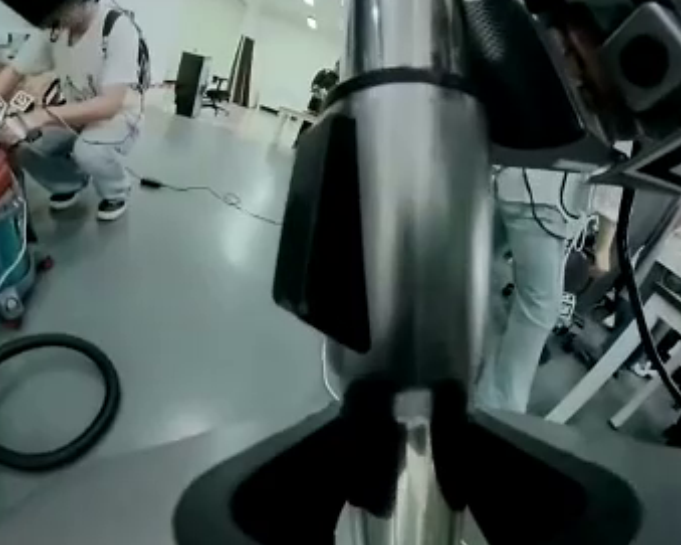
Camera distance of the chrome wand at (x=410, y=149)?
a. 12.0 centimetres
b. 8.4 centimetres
b. 8.4 centimetres

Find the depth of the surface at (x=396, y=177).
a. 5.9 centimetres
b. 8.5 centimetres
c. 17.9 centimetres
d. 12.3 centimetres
b. 8.5 centimetres

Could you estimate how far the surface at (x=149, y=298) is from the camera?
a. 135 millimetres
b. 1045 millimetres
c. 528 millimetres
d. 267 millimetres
b. 1045 millimetres

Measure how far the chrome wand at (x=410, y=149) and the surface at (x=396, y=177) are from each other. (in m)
0.010 metres.

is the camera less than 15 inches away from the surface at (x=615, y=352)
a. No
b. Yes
a. No

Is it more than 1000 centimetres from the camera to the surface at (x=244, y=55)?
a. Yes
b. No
b. No

